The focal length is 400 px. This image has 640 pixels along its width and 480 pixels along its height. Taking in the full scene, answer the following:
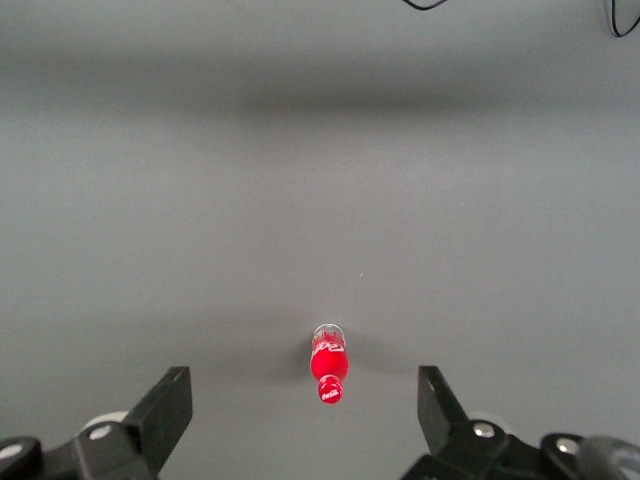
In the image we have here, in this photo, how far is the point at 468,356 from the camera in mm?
642

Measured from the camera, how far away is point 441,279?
62.8 centimetres

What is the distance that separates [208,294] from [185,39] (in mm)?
386

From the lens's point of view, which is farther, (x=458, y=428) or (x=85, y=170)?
(x=85, y=170)

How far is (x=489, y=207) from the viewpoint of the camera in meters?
0.617

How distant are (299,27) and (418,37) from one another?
0.177m

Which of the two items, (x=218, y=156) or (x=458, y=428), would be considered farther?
(x=218, y=156)

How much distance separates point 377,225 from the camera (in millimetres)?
622

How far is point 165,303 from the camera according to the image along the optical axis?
2.068 ft

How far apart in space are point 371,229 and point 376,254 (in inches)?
1.58

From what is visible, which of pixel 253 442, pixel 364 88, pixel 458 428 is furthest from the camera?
pixel 253 442

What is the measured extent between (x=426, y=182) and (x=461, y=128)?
0.096 m

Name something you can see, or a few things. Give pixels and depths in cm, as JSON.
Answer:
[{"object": "bottle", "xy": [329, 367], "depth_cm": 54.0}]

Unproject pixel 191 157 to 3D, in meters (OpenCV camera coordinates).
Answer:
(-0.207, -0.123, 0.611)

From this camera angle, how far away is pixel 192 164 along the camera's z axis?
2.007 feet

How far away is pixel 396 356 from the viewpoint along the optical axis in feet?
2.104

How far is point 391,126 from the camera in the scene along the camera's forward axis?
0.608 metres

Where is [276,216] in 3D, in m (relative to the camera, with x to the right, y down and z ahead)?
(-0.077, -0.032, 0.620)
